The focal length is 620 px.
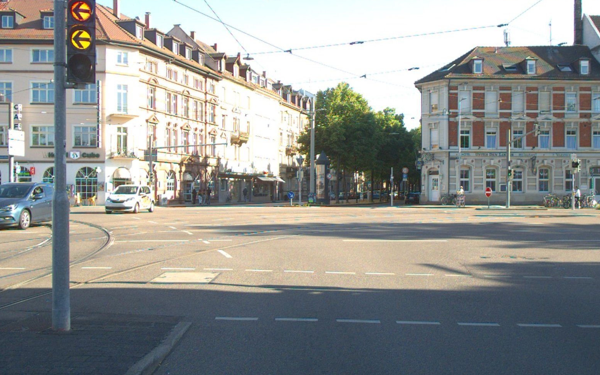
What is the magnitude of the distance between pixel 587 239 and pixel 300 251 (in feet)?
29.5

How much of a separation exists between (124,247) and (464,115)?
47414mm

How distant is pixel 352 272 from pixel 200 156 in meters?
62.8

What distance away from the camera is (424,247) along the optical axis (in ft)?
49.1

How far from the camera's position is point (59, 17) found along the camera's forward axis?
6220 millimetres

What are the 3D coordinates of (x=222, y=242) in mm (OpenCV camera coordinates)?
(-1922, 1311, 15597)

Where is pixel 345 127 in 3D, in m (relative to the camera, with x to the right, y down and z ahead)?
(5.04, -6.37, 68.89)

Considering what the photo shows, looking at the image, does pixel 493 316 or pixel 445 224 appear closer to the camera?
pixel 493 316

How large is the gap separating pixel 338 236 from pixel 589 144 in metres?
47.4

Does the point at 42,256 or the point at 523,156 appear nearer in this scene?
the point at 42,256

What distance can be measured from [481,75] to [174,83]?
3157cm

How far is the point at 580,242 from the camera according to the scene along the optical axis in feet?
54.3

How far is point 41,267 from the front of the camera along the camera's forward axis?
11.0 metres

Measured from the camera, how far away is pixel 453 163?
57.5 m

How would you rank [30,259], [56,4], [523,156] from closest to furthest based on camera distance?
[56,4], [30,259], [523,156]

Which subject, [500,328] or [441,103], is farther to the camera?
[441,103]

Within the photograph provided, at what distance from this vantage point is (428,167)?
5900 cm

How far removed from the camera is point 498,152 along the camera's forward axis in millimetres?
57228

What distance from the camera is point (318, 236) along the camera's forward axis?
58.1ft

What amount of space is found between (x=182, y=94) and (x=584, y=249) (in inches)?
2267

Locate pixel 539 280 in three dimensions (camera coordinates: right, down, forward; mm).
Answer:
(3950, 1468, 10164)

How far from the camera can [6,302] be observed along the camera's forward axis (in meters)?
7.62

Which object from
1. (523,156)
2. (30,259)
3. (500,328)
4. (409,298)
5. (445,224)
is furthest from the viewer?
(523,156)
